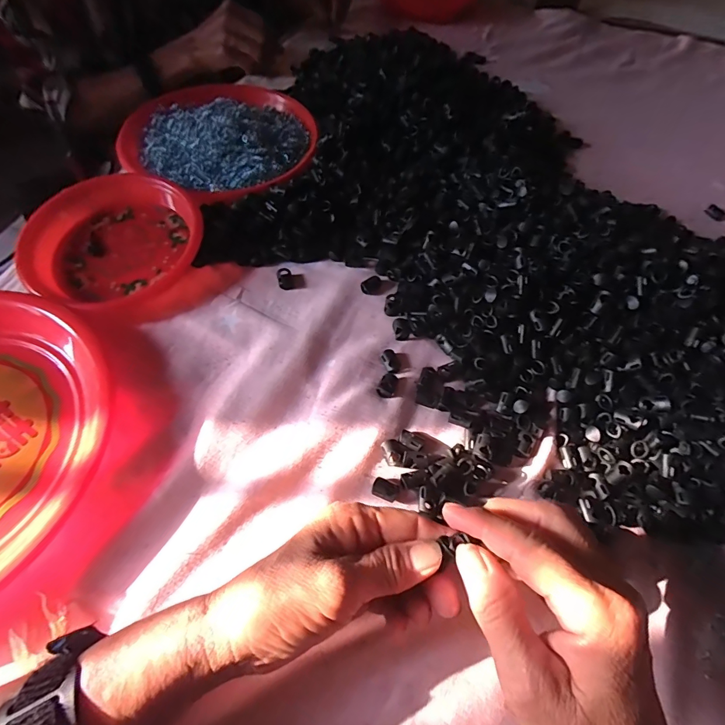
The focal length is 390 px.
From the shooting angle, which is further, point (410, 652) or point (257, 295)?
point (257, 295)

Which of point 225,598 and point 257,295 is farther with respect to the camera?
point 257,295

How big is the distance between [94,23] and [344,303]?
56.6 cm

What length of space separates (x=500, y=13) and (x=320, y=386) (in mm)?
820

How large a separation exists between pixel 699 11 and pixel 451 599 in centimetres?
115.3

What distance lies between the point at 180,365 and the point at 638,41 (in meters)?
0.910

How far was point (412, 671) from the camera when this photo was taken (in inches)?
9.54

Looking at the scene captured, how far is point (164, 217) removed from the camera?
40.6 cm

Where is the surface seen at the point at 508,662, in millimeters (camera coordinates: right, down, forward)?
(66, 136, 178)

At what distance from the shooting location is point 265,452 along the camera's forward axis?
0.302 m

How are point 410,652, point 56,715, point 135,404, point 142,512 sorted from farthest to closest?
1. point 135,404
2. point 142,512
3. point 410,652
4. point 56,715

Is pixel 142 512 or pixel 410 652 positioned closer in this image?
pixel 410 652

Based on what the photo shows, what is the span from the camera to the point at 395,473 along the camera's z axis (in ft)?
0.986

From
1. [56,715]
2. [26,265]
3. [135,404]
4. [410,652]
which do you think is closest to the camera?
[56,715]

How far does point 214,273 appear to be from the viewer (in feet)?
1.270

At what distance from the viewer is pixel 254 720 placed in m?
0.223

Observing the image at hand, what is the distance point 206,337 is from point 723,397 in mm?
415

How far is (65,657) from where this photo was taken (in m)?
0.194

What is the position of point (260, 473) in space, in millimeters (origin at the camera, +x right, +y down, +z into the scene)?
(-76, 82, 291)

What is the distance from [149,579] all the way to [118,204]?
1.176 ft

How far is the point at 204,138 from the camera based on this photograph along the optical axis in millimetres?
439

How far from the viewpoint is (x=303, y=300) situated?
379 mm

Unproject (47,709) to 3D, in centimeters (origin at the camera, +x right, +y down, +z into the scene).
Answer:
(-14.3, 15.8, 17.8)
